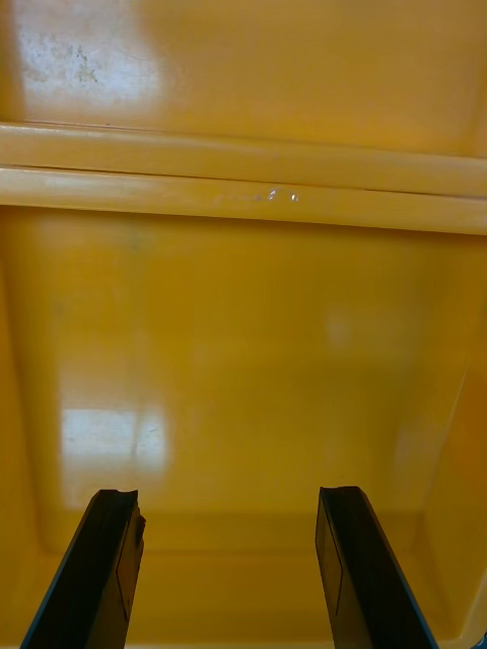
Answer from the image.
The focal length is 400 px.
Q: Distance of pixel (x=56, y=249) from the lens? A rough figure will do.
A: 23 cm.
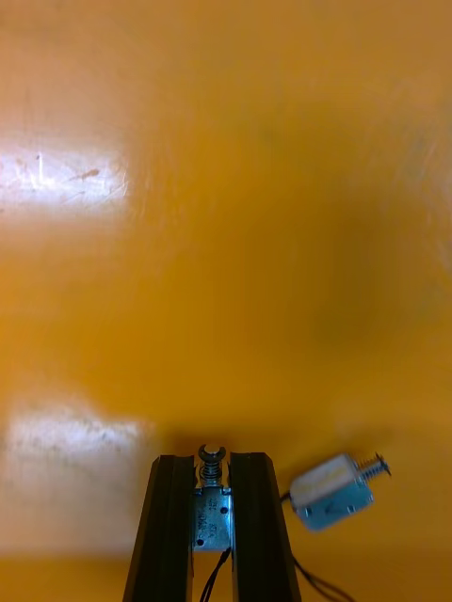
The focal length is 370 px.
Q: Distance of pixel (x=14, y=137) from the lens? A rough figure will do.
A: 8 cm.
